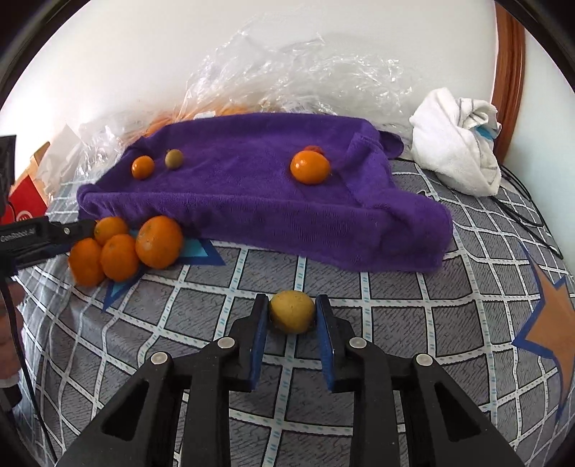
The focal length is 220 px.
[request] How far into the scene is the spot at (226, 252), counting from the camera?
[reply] Roughly 16.1 cm.
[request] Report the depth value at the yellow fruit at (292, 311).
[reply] I'd estimate 10.5 cm.
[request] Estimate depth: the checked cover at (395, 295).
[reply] Around 12.9 cm.
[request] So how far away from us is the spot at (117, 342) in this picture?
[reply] Roughly 10.6 cm.
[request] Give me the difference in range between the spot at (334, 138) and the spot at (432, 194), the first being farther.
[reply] Something like 7.8 cm.
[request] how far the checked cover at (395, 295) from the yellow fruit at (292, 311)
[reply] About 7.1 cm.
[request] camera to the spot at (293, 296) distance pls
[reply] Roughly 11.1 cm from the viewpoint.
